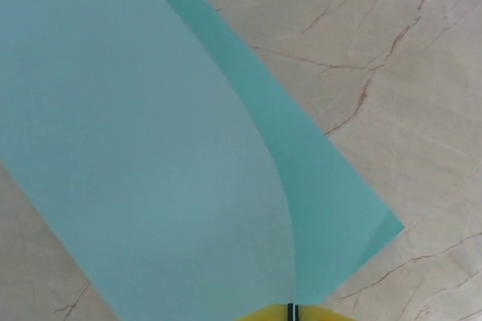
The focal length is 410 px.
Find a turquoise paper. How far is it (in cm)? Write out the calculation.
Position in the image: (191, 188)
Edge pixels: (35, 206), (235, 36)
Apparent size = √((235 − 35)² + (206 − 36)²) = 262 px
True size ≈ 9.6 cm
Distance = focal length × true size / apparent size = 410 × 9.6 / 262 = 15.0 cm
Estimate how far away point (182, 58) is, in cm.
14.4
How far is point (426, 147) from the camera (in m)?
0.136
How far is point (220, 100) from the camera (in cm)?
14.2
